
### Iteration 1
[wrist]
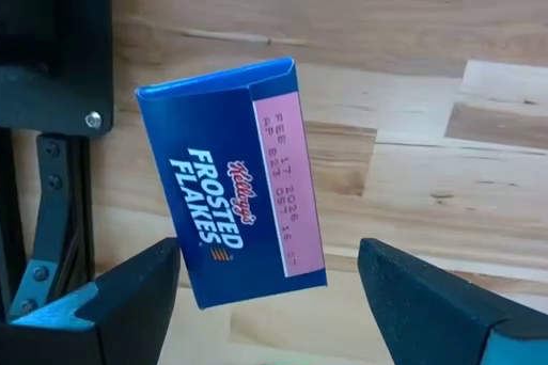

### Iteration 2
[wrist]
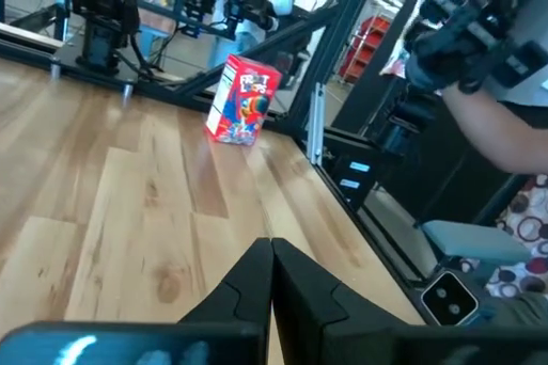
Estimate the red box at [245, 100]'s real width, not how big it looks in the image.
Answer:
7.9 cm, roughly.
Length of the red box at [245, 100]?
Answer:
It's about 12.1 cm long.
